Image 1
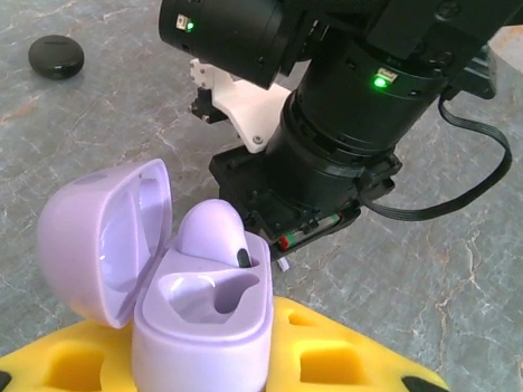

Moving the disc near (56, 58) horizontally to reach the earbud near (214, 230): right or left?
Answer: Right
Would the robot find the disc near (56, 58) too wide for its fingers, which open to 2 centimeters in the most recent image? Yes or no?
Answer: Yes
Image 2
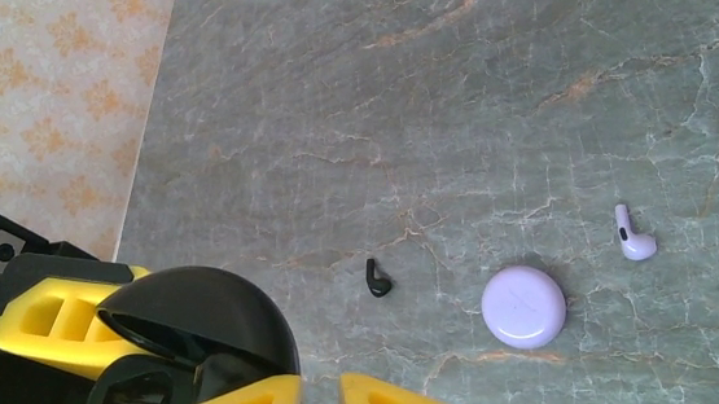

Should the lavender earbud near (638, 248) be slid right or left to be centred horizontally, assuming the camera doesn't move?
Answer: Left
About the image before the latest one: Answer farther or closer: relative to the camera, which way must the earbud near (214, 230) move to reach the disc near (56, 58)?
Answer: Farther
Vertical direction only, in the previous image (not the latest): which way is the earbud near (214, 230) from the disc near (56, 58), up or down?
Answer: Down
